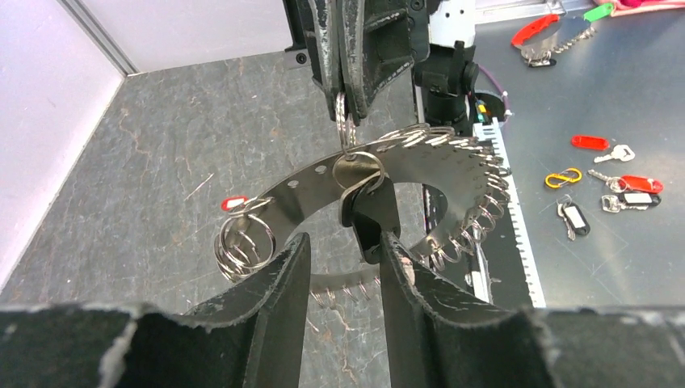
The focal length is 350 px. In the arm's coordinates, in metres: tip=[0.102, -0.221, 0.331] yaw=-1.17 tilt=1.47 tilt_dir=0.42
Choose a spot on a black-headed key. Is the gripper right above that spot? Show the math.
Black-headed key: at (367, 222)
Where the gripper would land: (404, 357)
Gap right in the picture ≈ 0.010 m, ignoring height (the point only appears left of the landing spot because of the viewpoint)
Gap up in the picture ≈ 0.011 m
Picture right, in the arm's axes = (cos(yaw), sin(yaw)) = (cos(-1.17), sin(-1.17)) = (0.390, -0.921)
Picture up, in the arm's axes = (-sin(yaw), cos(yaw)) = (0.921, 0.390)
Move = gap right · picture right + gap up · picture up = 0.010 · (0.390, -0.921) + 0.011 · (0.921, 0.390) = (0.014, -0.005) m
Target = tip + move = (0.102, -0.221) + (0.014, -0.005) = (0.116, -0.226) m
Distance to move = √(0.014² + (-0.005)²) = 0.015 m
Lined up (within 0.02 m)? 0.015 < 0.02, so yes
